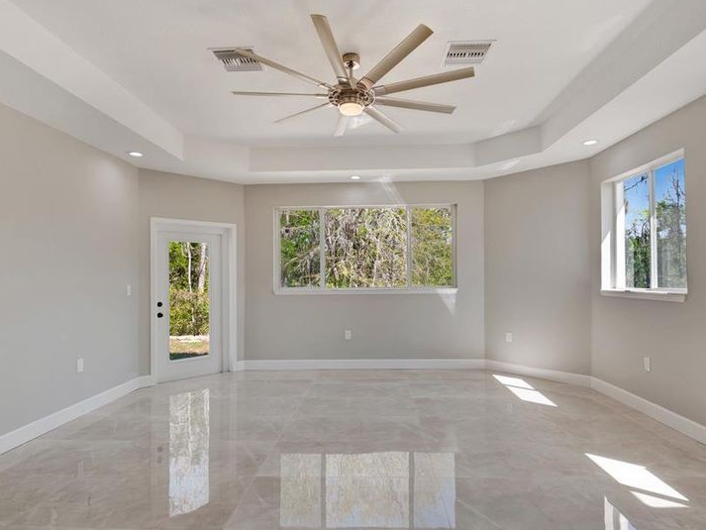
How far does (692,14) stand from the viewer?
7.60 ft

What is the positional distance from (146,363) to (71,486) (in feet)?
8.28

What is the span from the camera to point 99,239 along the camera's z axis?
4.27 m

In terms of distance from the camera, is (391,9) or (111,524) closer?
(111,524)

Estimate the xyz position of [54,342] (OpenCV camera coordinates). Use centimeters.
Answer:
(-256, 67, 362)

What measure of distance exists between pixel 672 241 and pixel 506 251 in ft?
6.56

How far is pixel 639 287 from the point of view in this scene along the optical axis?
4.08 metres

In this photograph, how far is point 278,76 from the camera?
3.29 meters

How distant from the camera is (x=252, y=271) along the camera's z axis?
581 centimetres

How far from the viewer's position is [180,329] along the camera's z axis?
5.30 meters

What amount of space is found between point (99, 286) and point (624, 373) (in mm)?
5265

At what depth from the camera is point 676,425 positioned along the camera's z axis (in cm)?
332

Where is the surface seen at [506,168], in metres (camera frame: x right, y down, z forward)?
(1.85, -1.15, 5.09)

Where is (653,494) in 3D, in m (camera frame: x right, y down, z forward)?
(1.70, 1.30, 2.34)

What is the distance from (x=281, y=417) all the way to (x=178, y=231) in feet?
9.33

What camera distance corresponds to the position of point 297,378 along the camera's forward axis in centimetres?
518

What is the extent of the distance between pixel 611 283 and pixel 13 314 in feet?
18.0

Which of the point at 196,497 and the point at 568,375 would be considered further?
the point at 568,375

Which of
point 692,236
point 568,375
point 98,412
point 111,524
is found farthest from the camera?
point 568,375

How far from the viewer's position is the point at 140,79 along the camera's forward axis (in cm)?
339

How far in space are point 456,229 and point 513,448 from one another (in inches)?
128

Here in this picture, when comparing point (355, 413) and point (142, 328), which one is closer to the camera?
point (355, 413)

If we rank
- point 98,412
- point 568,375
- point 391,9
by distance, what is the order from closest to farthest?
point 391,9 → point 98,412 → point 568,375
